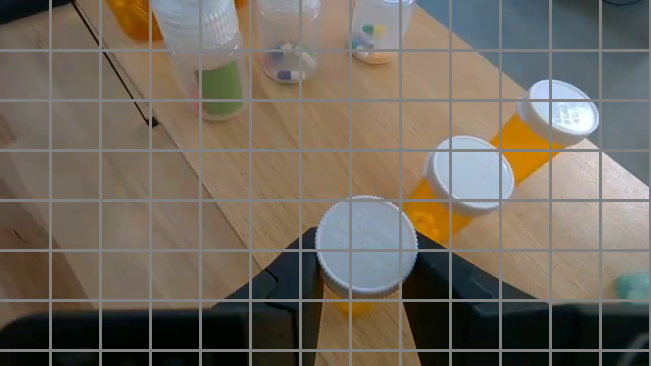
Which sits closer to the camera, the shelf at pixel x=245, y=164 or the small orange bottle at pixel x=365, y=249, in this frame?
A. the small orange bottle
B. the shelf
A
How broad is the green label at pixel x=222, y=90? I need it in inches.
0.8 inches.
